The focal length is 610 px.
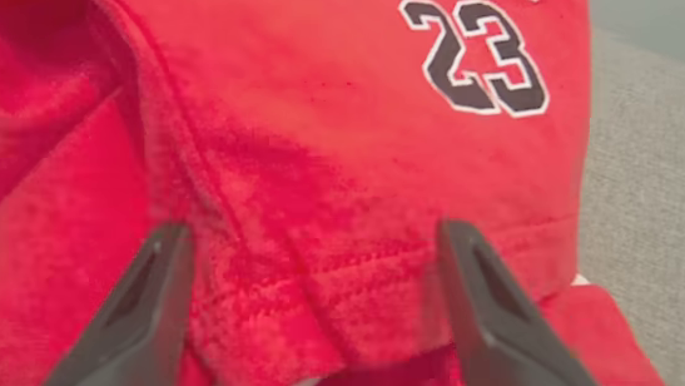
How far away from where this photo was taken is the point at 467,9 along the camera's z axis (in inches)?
5.38

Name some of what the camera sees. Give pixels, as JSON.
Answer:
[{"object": "red garment", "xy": [279, 94]}]

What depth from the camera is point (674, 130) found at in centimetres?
25.8

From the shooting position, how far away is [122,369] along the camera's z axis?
7.5 cm

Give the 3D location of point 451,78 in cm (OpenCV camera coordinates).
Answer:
(2.3, -2.4, 12.8)

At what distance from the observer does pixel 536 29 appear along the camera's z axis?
5.73 inches

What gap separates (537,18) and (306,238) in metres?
0.084

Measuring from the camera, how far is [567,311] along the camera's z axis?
158 millimetres

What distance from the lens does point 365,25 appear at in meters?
0.123

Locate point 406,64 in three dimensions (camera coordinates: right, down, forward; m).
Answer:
(0.013, -0.026, 0.124)

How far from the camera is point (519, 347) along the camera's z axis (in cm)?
7.8

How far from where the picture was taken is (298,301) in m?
0.102
